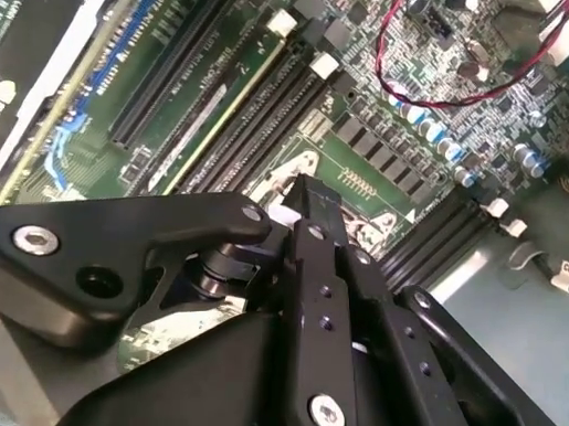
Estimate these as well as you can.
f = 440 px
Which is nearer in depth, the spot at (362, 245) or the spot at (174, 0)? spot at (174, 0)
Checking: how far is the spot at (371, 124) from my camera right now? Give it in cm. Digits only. 19
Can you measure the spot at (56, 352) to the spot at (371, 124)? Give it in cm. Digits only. 15
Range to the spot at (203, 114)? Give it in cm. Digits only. 16
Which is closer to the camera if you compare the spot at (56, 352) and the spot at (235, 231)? spot at (56, 352)
